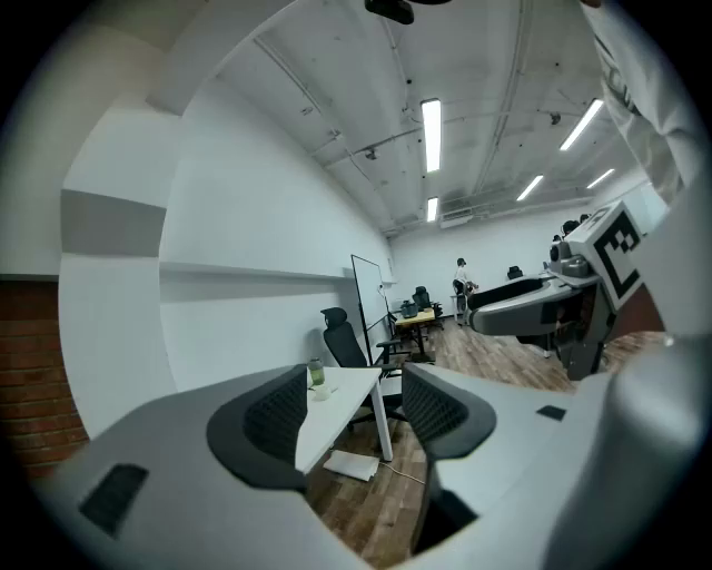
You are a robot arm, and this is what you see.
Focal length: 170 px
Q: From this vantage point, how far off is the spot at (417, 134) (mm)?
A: around 1925 millimeters
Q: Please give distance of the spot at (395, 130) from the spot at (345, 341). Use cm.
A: around 261.3 centimeters
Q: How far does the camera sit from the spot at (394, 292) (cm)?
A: around 462.6 centimeters
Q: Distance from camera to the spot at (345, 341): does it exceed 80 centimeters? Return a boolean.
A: true
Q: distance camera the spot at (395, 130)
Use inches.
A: around 67.9 inches
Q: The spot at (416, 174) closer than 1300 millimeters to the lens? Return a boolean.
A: false
